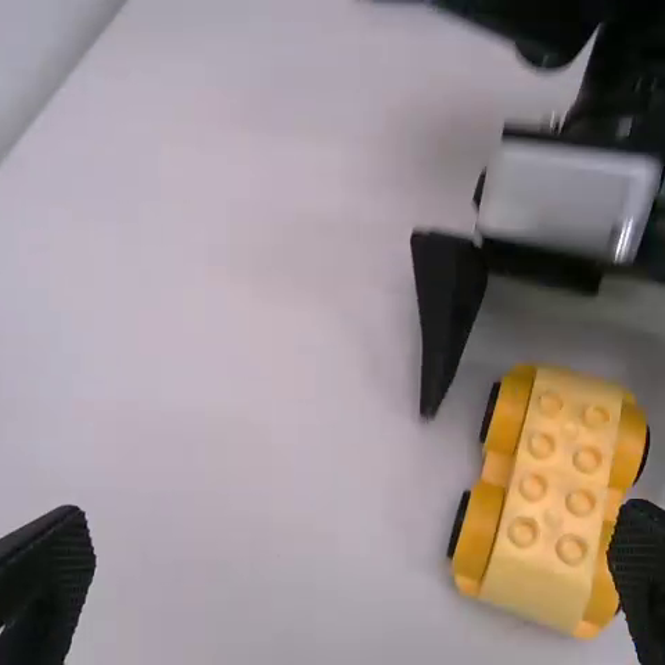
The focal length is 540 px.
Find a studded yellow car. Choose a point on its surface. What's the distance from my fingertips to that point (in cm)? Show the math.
Where the fingertips would meet: at (352, 534), depth ≈ 9.5 cm
Studded yellow car: at (553, 496), depth ≈ 18.4 cm
Forward = object depth - fingertip depth = 18.4 - 9.5 = 8.9 cm
Right of the fingertips ≈ 6.9 cm
Down from the fingertips ≈ 2.0 cm
Straight-line distance = sqrt(forward^2 + right^2 + down^2) = sqrt(8.9^2 + 6.9^2 + 2.0^2) = 11.4 cm
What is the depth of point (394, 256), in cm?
28.8
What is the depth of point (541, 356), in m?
0.252
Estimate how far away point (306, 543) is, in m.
0.227
